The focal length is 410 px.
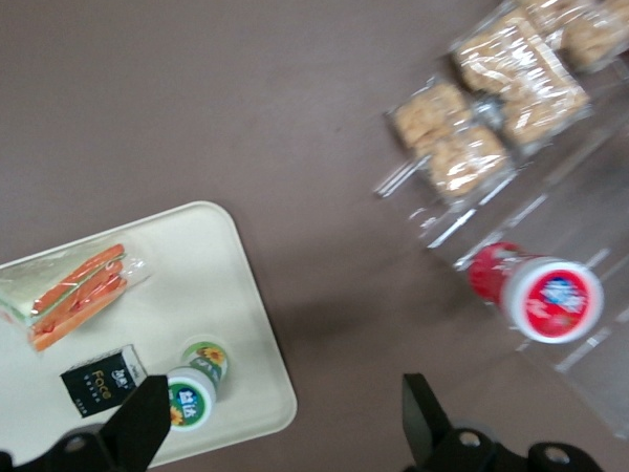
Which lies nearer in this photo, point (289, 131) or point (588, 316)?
point (588, 316)

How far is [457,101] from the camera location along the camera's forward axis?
36.3cm

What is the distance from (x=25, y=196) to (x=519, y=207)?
0.51 metres

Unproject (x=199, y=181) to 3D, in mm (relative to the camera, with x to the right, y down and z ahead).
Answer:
(-118, -55, 415)

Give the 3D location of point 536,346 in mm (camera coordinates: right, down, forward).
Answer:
(243, 121, 437)

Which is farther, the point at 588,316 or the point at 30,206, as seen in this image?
the point at 30,206

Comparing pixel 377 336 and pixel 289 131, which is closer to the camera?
pixel 289 131

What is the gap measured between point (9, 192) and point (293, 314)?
32.2 cm

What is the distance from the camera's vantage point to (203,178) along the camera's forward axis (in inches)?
16.33

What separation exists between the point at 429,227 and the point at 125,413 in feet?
1.17

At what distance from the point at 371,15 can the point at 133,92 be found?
24.6 cm

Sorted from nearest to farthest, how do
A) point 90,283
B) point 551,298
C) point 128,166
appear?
point 551,298 → point 90,283 → point 128,166

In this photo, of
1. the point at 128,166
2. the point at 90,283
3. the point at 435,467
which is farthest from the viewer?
the point at 128,166

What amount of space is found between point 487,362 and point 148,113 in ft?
1.46

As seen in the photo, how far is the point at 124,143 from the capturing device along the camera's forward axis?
0.41 metres

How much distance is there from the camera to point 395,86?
0.40 meters

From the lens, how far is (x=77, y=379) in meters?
0.42

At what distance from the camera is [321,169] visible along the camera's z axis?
16.22 inches

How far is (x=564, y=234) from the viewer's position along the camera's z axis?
0.42 meters

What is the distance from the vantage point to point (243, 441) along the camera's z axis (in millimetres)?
458

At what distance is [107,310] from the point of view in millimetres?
434

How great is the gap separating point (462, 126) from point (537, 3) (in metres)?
0.12

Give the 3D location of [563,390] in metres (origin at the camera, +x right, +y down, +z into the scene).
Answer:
(0.278, 0.173, 0.445)
